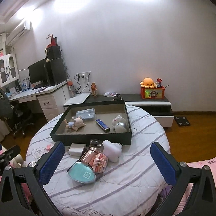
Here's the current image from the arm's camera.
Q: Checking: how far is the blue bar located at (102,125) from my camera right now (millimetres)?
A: Depth: 391 millimetres.
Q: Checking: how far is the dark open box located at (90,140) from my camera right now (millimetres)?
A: Depth: 294 millimetres.
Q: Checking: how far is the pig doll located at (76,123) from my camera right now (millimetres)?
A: Depth: 396 millimetres.
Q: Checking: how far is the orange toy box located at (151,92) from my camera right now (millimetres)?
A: Depth: 1275 millimetres.
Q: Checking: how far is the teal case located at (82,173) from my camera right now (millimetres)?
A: Depth: 207 millimetres.
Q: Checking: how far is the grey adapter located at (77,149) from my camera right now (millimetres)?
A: Depth: 291 millimetres.
